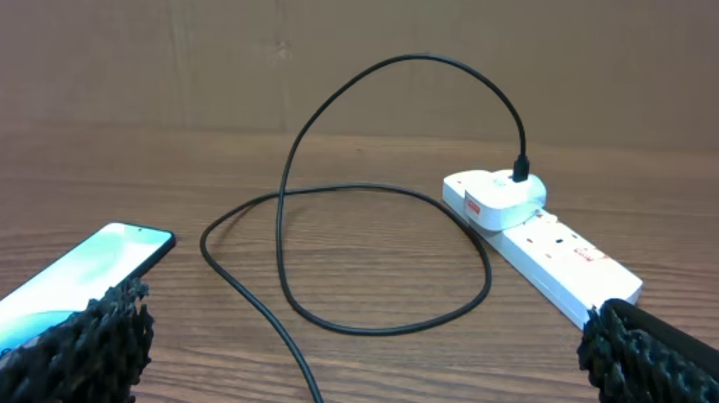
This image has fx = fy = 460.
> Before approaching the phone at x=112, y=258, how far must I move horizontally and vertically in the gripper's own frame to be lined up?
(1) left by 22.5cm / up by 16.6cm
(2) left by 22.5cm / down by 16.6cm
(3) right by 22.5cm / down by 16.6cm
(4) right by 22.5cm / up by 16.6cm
2
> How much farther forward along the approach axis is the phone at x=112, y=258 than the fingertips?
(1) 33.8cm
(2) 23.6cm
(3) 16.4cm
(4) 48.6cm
2
